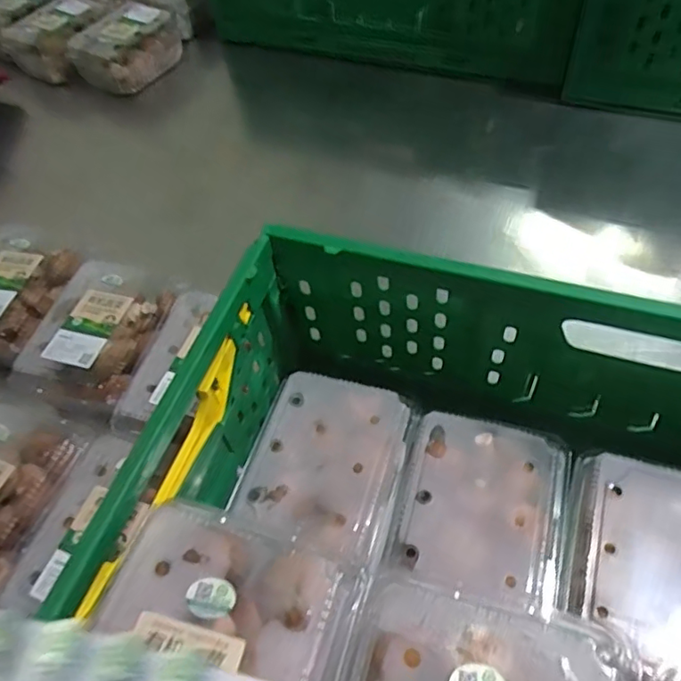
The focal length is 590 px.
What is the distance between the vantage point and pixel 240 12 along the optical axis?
93.6 centimetres

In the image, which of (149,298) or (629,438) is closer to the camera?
(629,438)

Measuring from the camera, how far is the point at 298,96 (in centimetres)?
95.7

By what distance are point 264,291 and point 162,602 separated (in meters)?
0.236

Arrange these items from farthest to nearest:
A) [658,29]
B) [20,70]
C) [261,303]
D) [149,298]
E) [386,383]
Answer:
[20,70], [658,29], [149,298], [386,383], [261,303]

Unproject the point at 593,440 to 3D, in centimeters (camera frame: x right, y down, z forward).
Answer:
(22.1, 8.8, 51.1)

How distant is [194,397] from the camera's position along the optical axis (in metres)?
0.405

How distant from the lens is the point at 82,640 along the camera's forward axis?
0.189m

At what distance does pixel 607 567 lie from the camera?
16.68 inches

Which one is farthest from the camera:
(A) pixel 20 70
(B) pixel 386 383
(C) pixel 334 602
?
(A) pixel 20 70

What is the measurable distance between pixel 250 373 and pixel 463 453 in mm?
191

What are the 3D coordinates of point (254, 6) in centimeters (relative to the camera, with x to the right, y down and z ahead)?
(-13.5, -52.3, 91.7)

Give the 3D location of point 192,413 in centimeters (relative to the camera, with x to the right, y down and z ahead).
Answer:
(-10.4, 5.1, 41.4)

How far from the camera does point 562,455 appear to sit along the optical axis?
0.480 m

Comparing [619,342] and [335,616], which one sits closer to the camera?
[335,616]

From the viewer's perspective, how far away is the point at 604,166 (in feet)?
2.576

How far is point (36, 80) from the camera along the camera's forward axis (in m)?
0.911

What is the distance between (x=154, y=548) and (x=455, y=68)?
83.0cm

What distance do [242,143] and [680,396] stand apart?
2.380 feet

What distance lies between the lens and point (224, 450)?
47.0 centimetres

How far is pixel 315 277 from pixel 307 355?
0.341ft

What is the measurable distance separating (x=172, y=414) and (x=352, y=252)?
0.170 meters
